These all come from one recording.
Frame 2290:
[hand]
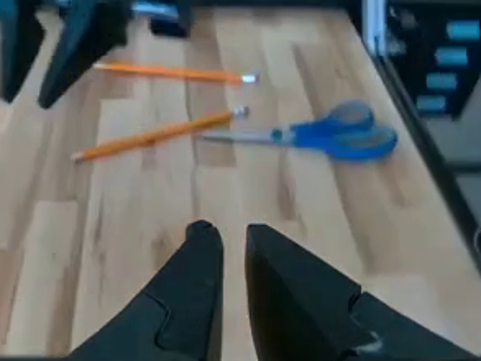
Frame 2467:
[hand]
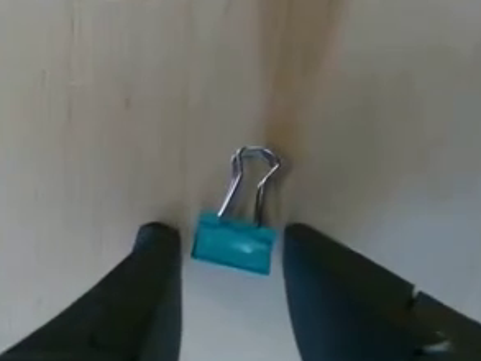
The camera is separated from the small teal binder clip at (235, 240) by 0.105 m.
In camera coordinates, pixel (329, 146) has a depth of 0.104 m.
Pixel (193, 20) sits 0.094 m from the camera.
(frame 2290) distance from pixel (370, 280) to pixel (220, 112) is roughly 0.231 m
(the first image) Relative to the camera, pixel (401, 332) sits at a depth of 0.066 m.
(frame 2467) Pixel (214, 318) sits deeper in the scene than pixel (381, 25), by 0.020 m.
